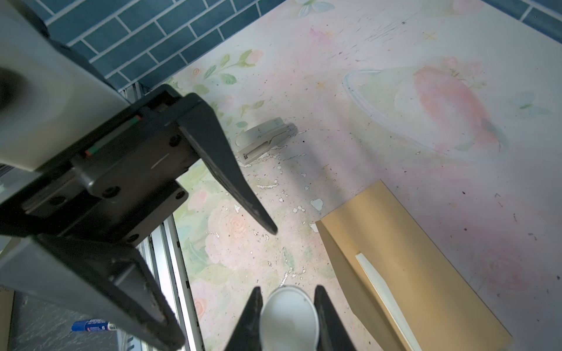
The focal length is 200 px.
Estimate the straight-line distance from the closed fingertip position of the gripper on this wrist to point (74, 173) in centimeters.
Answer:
11.5

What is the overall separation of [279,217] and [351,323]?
170 mm

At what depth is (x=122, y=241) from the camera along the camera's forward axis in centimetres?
13.0

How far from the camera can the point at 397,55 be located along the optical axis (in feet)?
1.256

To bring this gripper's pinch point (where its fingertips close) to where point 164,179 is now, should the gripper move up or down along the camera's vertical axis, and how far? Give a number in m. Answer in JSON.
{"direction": "up", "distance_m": 0.053}

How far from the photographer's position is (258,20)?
520mm

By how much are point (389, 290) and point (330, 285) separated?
2.97 inches

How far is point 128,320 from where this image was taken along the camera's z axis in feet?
0.287

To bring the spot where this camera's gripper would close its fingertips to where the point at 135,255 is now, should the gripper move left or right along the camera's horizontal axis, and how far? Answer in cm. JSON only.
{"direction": "left", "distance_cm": 10.0}

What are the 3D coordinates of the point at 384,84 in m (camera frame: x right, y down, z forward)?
(0.183, -0.173, 0.368)

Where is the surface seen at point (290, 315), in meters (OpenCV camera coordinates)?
(0.002, 0.047, 0.076)

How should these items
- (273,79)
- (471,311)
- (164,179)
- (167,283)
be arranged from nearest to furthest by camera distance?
(164,179) → (471,311) → (167,283) → (273,79)

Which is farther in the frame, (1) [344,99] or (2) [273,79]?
(2) [273,79]

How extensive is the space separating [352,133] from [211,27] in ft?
1.607

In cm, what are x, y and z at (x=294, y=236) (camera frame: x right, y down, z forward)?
(1.4, 7.8, 31.7)

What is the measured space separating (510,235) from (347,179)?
0.212 m

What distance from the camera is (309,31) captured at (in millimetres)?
461

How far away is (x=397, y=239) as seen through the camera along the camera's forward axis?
281 millimetres

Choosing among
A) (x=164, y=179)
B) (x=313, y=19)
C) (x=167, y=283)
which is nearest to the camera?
(x=164, y=179)

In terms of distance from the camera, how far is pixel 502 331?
22.6 centimetres

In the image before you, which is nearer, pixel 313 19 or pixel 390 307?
pixel 390 307

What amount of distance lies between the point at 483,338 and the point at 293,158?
1.083 ft

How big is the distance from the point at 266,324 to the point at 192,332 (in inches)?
12.43

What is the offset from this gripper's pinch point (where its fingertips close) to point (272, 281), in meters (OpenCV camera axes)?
(-0.019, 0.089, 0.209)

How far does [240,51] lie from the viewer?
1.626 feet

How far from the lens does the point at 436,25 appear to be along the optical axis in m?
0.385

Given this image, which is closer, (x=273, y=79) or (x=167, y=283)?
(x=167, y=283)
